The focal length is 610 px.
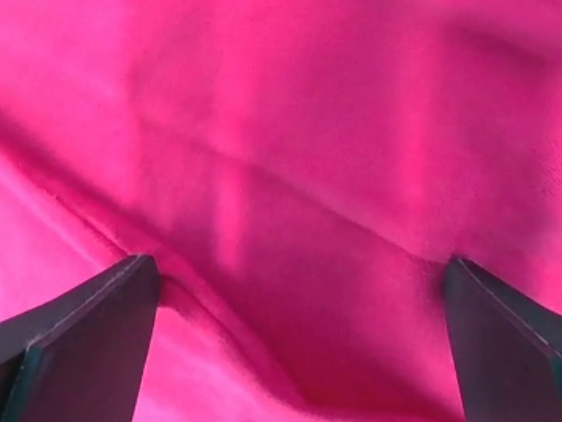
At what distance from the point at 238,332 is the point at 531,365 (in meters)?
0.080

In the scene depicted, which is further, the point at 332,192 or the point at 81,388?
the point at 332,192

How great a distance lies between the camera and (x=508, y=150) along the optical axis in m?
0.132

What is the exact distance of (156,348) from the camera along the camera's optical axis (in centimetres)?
16.2

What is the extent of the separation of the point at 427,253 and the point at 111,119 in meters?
0.081

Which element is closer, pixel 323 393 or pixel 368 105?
pixel 368 105

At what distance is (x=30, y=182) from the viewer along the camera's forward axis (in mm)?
151

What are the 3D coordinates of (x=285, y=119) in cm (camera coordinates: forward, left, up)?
(13.7, -0.1, 2.1)

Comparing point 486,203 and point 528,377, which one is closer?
point 528,377

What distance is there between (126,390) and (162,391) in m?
0.037

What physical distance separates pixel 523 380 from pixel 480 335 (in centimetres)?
2.5

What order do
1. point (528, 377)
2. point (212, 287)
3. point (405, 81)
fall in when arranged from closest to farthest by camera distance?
point (528, 377) < point (405, 81) < point (212, 287)

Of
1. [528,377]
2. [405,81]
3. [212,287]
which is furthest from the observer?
[212,287]

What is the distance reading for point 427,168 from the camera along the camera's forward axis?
0.135m

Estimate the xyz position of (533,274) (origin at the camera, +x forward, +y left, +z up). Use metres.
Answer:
(0.137, -0.058, -0.015)

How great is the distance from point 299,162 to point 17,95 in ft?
0.228

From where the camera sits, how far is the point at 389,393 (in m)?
0.154

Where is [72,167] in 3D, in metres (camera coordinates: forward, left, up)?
(0.151, 0.051, 0.011)

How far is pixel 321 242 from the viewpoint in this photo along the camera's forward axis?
14.6 cm

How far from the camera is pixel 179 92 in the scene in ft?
0.460

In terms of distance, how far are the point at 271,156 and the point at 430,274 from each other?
0.047 meters

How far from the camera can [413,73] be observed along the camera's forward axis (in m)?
0.130

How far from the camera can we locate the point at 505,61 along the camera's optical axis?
127mm
